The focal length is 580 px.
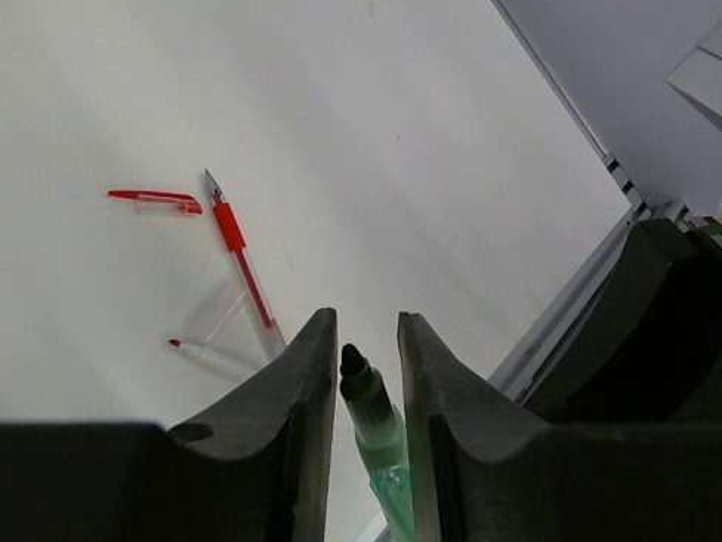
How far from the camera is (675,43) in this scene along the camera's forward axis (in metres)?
0.59

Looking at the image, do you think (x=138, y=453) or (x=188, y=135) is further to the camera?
(x=188, y=135)

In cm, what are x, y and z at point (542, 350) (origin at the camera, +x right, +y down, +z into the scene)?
(14.7, 6.4, 46.5)

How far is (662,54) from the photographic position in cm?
60.0

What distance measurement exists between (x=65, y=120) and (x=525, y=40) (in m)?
0.50

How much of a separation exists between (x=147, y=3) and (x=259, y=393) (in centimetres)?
36.5

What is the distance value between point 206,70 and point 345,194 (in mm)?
124

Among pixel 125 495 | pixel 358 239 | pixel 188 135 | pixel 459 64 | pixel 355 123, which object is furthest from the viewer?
pixel 459 64

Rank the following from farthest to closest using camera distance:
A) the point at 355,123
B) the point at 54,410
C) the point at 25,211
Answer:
the point at 355,123
the point at 25,211
the point at 54,410

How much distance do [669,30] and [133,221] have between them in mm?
567

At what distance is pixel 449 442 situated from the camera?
7.2cm

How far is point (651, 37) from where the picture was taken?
1.962ft

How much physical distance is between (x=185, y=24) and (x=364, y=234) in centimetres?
18.6

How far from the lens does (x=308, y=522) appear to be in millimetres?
82

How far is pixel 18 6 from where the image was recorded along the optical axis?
1.084 feet

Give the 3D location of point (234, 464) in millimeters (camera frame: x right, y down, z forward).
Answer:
(-9, 14, 44)

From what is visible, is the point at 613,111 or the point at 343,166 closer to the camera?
the point at 343,166

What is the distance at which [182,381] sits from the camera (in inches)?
12.28

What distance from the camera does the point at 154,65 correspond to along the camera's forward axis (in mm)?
364

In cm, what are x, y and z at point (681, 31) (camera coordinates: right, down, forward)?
(33.4, -24.9, 57.8)

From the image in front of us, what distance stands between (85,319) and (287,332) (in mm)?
112

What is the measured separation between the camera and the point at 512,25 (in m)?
0.61

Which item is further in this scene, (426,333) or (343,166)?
(343,166)
